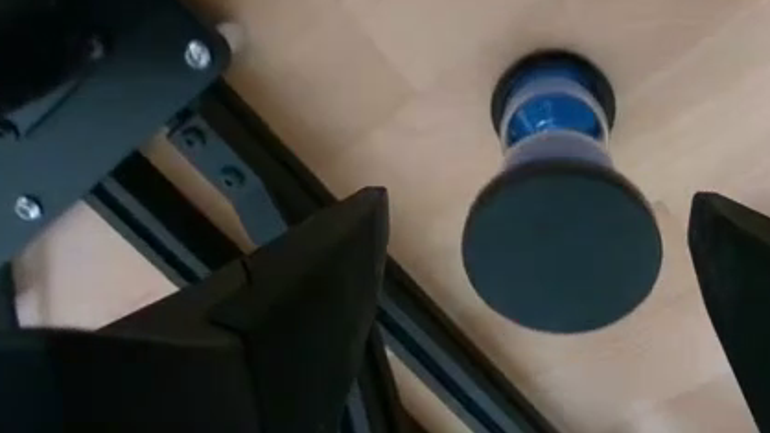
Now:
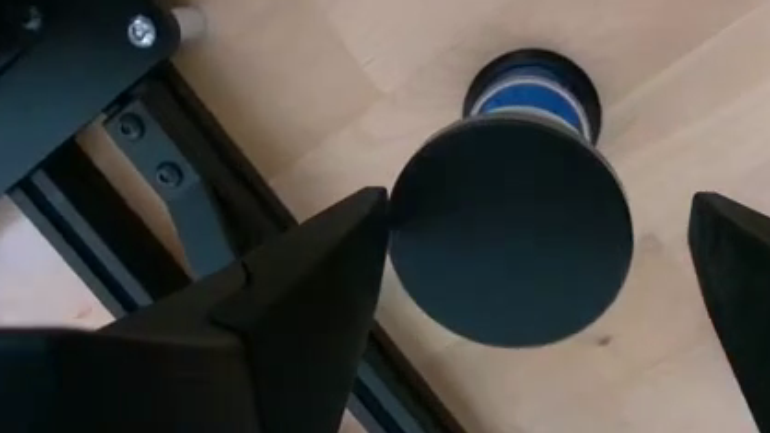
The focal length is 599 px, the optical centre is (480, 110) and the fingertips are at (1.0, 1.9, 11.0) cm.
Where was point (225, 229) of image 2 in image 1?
[286, 222]
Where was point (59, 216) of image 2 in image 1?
[133, 217]
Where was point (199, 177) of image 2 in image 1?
[258, 178]
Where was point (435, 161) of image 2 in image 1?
[491, 204]
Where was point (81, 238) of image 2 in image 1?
[156, 236]
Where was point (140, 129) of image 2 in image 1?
[202, 140]
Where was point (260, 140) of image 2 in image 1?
[307, 138]
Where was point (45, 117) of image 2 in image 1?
[111, 131]
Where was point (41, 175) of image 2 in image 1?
[112, 182]
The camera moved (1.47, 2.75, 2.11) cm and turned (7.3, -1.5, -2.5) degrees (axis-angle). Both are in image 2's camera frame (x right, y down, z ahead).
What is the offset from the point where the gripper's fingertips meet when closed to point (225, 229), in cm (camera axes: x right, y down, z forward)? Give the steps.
In image 1: (286, 222)
Lens distortion: small
With the camera's turn undone = (286, 222) rotated by (-7.3, 1.5, 2.5) degrees = (291, 293)
Parallax in x = 291 - 225 = 66 px
Pixels from centre = 291 - 480 = -189 px
Depth = (focal length × move right - pixels from centre × move ahead) / parallax = (599 × 1.47 - (-189) × 2.11) / 66 = (880.53 - (-398.79)) / 66 = 1279.32 / 66 = 19.4 cm
Right of the camera = (x - centre x) × depth / focal length = (225 - 480) × 19.4 / 599 = -8.3 cm
Down from the camera = (y - centre y) × depth / focal length = (229 - 110) × 19.4 / 599 = 3.9 cm
Offset = (right, down, depth) - fingertips = (-8.3, 3.9, 19.4) - (1.0, 1.9, 11.0) = (-9.3, 2.0, 8.4) cm
Would closing now pinch that exact spot? no
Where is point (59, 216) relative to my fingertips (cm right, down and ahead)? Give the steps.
In image 1: (133, 217)
Lens distortion: small
With the camera's turn undone = (133, 217) rotated by (-7.3, 1.5, 2.5) degrees = (138, 280)
Parallax in x = 138 - 59 = 79 px
Pixels from centre = 138 - 480 = -342 px
Depth = (focal length × move right - pixels from centre × move ahead) / parallax = (599 × 1.47 - (-342) × 2.11) / 79 = (880.53 - (-721.62)) / 79 = 1602.15 / 79 = 20.3 cm
Right of the camera ≈ -14.5 cm
Down from the camera ≈ 3.6 cm
Offset = (right, down, depth) - fingertips = (-14.5, 3.6, 20.3) - (1.0, 1.9, 11.0) = (-15.5, 1.7, 9.3) cm
Would closing now pinch that exact spot? no
